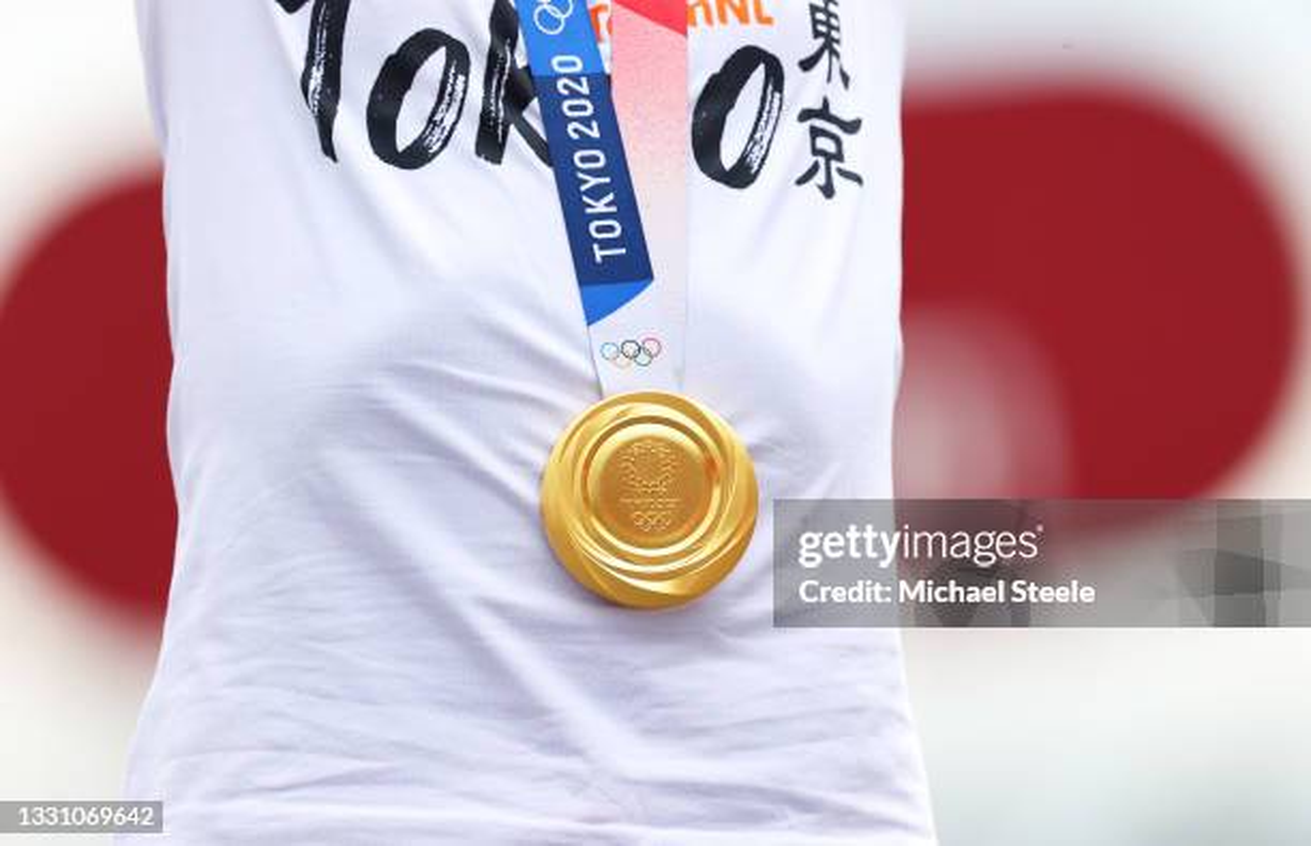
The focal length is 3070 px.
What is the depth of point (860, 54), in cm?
133.4
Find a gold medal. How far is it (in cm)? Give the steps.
Position in the image: (650, 500)
Edge pixels: (575, 420), (722, 577)
Size in pixels = √((722 − 575)² + (577 − 420)²) = 215 px
Real size ≈ 8.5 cm
Distance from the camera = focal length × real size ÷ size in pixels = 3070 × 8.5 ÷ 215 = 121.4 cm
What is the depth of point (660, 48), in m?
1.257
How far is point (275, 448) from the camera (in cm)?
120.4
